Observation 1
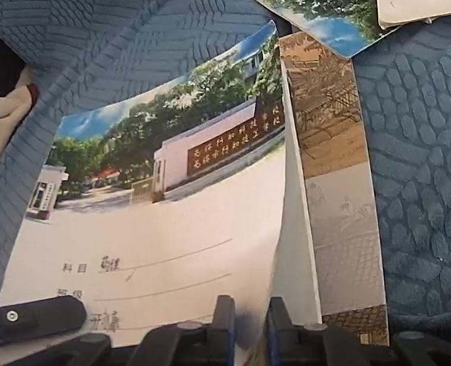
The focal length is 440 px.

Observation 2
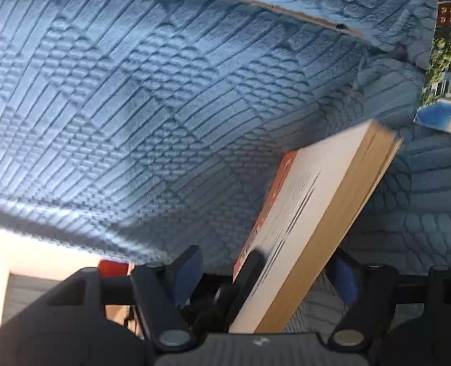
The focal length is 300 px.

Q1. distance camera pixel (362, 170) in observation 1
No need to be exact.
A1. 21 cm

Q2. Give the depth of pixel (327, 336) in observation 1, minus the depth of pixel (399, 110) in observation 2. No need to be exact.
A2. -7 cm

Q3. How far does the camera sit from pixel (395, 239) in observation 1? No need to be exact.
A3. 19 cm

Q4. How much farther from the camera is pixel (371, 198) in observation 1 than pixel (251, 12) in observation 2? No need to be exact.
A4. 5 cm

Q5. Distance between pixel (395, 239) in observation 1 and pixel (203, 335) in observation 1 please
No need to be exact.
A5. 12 cm

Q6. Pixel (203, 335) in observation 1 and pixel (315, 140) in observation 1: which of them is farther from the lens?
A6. pixel (315, 140) in observation 1

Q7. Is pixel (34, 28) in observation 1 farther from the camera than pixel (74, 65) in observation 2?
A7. yes

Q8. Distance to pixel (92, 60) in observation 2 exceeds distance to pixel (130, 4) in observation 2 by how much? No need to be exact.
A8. 3 cm

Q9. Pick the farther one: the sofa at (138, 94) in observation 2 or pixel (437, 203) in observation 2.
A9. the sofa at (138, 94) in observation 2

